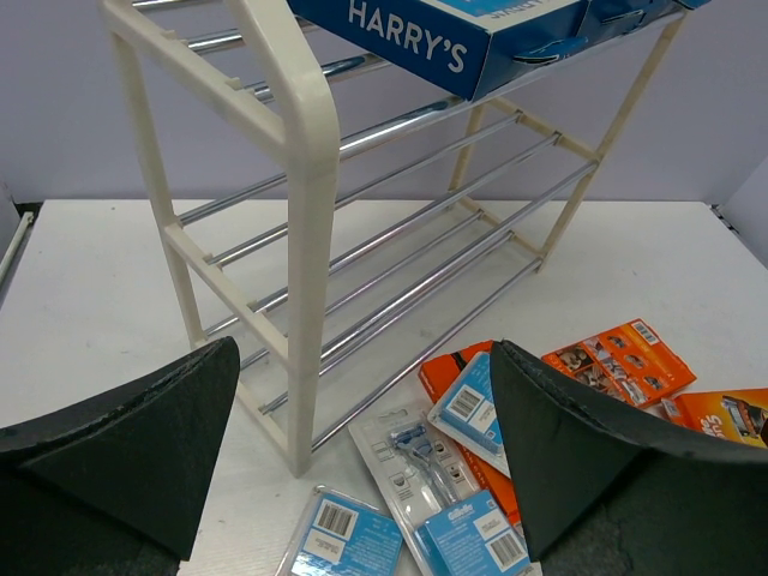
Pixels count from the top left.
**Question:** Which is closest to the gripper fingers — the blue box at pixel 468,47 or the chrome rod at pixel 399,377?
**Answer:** The blue box

